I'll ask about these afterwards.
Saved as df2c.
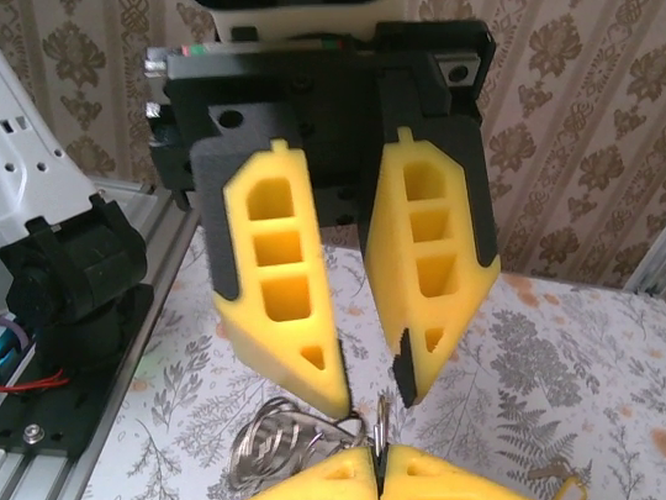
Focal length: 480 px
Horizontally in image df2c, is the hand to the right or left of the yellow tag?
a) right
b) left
b
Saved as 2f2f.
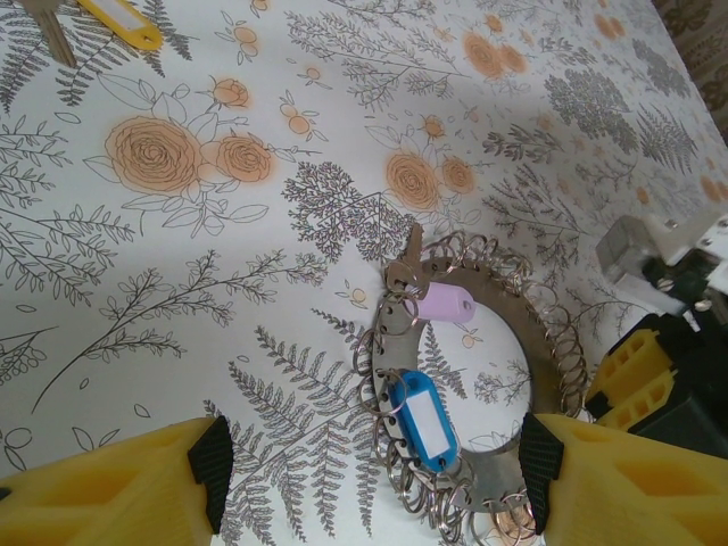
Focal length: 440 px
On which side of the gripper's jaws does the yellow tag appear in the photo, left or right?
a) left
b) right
a
